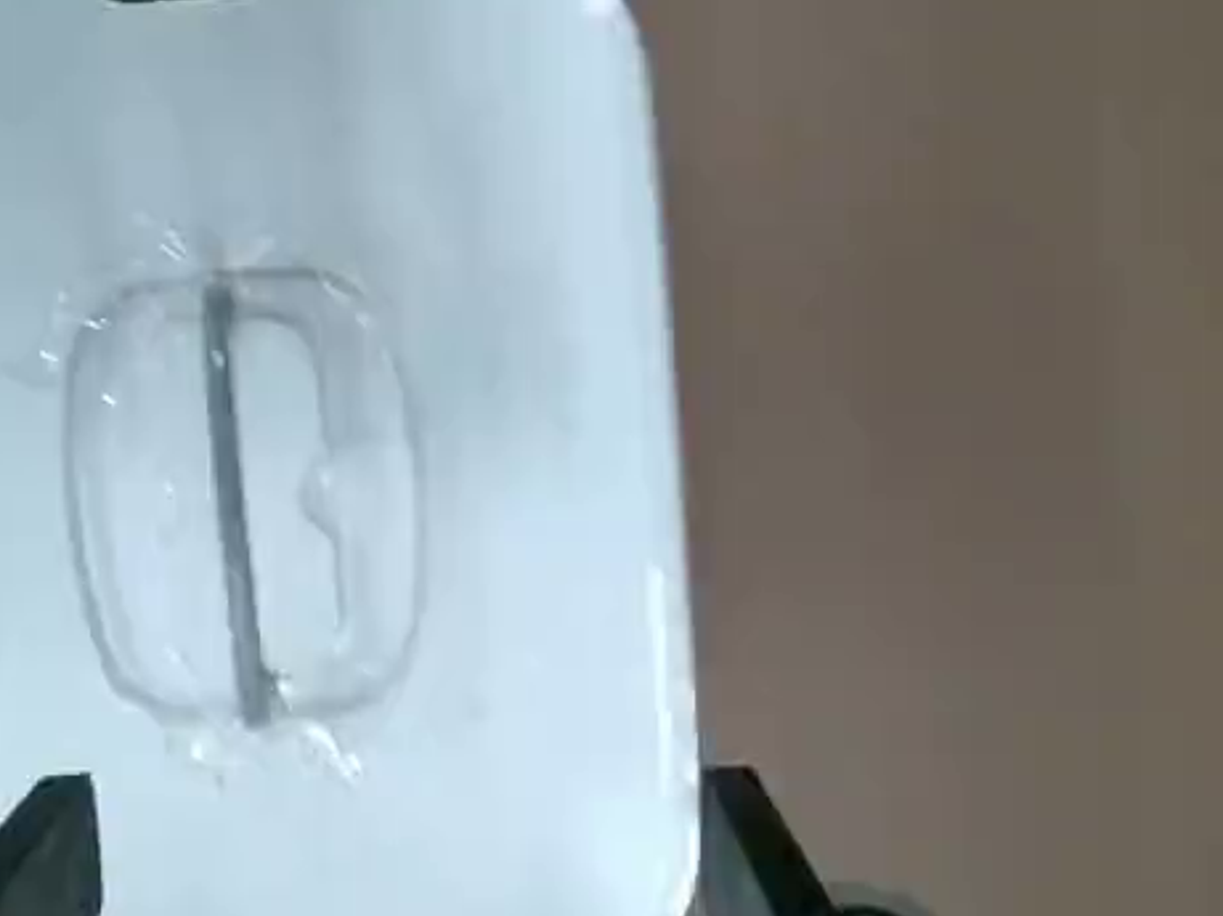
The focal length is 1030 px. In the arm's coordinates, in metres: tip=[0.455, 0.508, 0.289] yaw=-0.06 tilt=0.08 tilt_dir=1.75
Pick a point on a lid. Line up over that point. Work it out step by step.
Lid: at (245, 373)
Where the gripper would land: (442, 609)
Error right in the picture ≈ -0.051 m
Error up in the picture ≈ 0.063 m
Picture right, in the arm's axes = (cos(yaw), sin(yaw)) = (cos(-0.06), sin(-0.06)) = (0.998, -0.060)
Picture up, in the arm's axes = (-sin(yaw), cos(yaw)) = (0.060, 0.998)
Move = error right × picture right + error up × picture up = -0.051 × (0.998, -0.060) + 0.063 × (0.060, 0.998) = (-0.047, 0.066) m
Goal = tip + move = (0.455, 0.508) + (-0.047, 0.066) = (0.408, 0.574) m
Distance to move = √((-0.047)² + 0.066²) = 0.081 m
Lined up before the move (within 0.02 m)? 0.081 ≥ 0.02, so no
